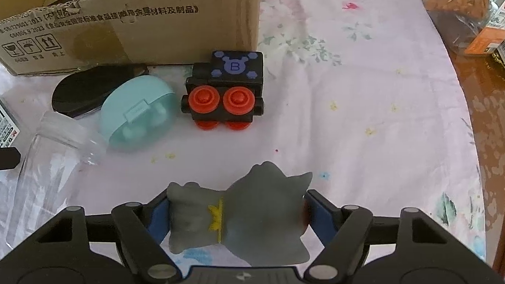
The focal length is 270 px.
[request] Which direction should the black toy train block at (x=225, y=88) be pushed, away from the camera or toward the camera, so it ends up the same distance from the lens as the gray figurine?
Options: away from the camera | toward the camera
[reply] toward the camera
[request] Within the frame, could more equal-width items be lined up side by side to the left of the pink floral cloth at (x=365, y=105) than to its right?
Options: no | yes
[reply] yes
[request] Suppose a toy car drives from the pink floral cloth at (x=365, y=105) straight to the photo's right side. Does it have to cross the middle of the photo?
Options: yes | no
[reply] no
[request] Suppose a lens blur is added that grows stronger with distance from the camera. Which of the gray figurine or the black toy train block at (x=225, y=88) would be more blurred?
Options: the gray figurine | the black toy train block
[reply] the black toy train block
